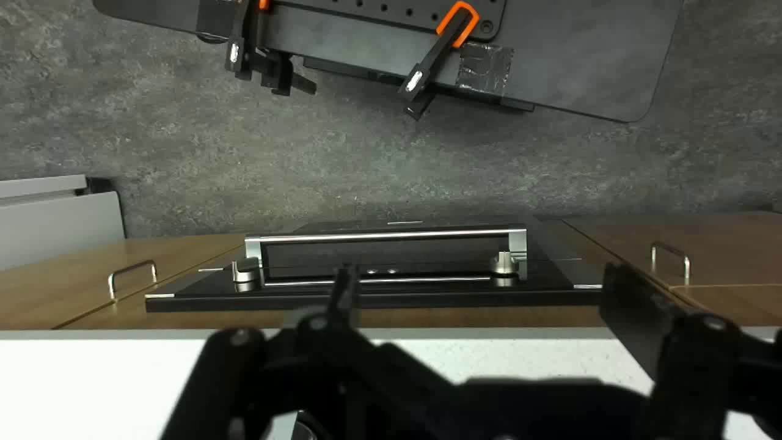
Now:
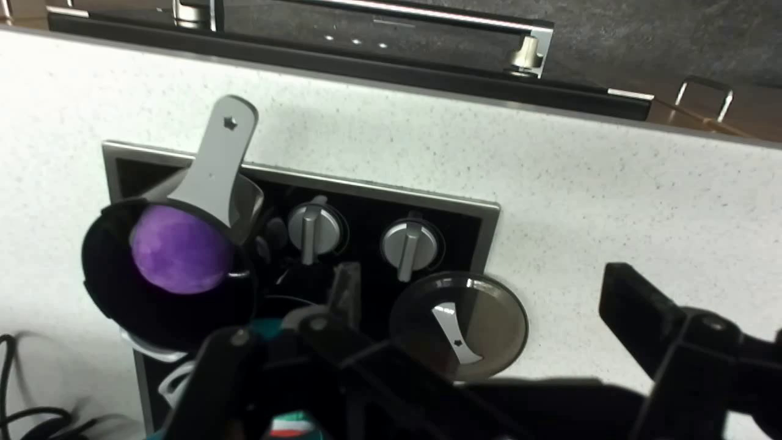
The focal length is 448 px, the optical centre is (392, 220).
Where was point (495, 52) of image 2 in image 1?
[484, 252]
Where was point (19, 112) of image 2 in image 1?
[132, 394]
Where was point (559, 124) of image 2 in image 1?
[525, 346]
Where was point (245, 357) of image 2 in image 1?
on the gripper
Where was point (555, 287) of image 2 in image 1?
out of view
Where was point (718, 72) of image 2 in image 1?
[704, 202]
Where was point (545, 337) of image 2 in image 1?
out of view
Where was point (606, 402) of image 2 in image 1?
on the gripper
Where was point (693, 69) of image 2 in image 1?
[680, 204]
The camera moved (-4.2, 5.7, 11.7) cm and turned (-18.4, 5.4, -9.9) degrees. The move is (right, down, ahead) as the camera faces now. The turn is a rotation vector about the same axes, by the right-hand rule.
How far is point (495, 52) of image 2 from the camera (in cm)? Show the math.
Same point in image 1: (484, 252)
Lens distortion: small
Corrected for the turn = (484, 252) rotated by (18.4, -5.4, 9.9) degrees = (448, 119)
Disparity in y = 119 − 52 = 67 px
Pixels from centre = 119 − 220 = -101 px
Depth = (focal length × move down − pixels from centre × move ahead) ÷ disparity = (448 × 5.7 − (-101) × 11.7) ÷ 67 = (2553.6 − (-1181.7)) ÷ 67 = 3735.3 ÷ 67 = 55.8 cm
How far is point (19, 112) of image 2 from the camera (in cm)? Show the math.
Same point in image 1: (132, 394)
Lens distortion: small
Corrected for the turn = (132, 394) rotated by (18.4, -5.4, 9.9) degrees = (74, 198)
Disparity in y = 198 − 112 = 86 px
Pixels from centre = 198 − 220 = -22 px
Depth = (focal length × move down − pixels from centre × move ahead) ÷ disparity = (448 × 5.7 − (-22) × 11.7) ÷ 86 = (2553.6 − (-257.4)) ÷ 86 = 2811 ÷ 86 = 32.7 cm
